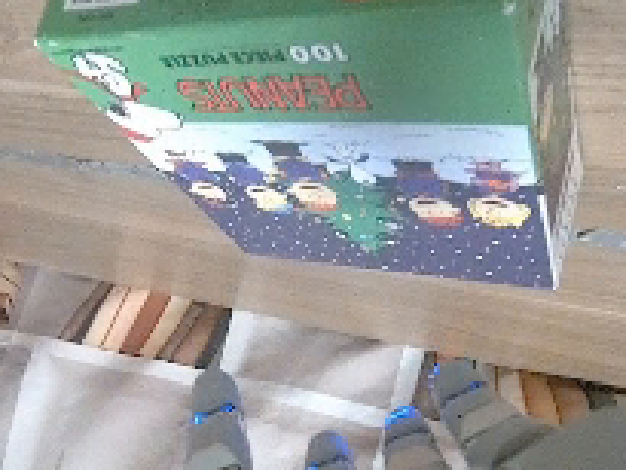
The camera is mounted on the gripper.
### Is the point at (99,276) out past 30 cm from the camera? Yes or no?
Yes.

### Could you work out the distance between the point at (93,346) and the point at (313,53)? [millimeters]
I'd say 574 mm.

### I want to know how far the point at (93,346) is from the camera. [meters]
Close to 0.698 m.

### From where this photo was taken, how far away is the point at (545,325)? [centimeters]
47.9 cm.

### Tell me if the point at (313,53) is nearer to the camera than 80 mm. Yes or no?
No.

